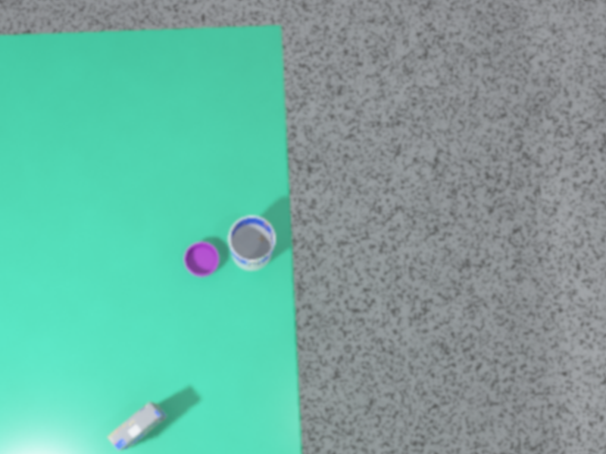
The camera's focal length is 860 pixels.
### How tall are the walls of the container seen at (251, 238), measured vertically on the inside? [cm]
Around 5.1 centimeters

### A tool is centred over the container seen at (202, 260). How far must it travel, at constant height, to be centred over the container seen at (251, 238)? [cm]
Around 5.1 centimeters

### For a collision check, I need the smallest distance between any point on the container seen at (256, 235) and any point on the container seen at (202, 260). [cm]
Around 1.3 centimeters

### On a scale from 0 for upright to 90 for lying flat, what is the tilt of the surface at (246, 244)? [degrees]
Around 89 degrees

